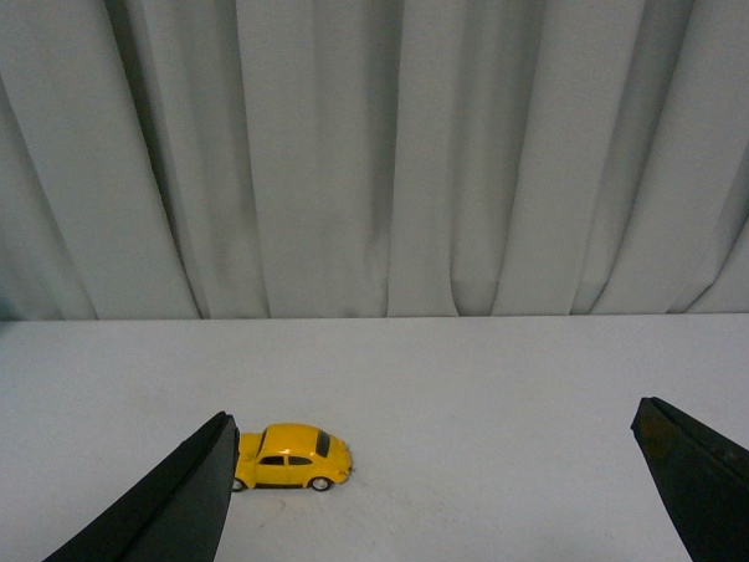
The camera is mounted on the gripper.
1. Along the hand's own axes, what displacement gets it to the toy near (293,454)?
Left: 67 mm, down: 198 mm, forward: 175 mm
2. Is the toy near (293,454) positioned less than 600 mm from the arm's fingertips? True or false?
True
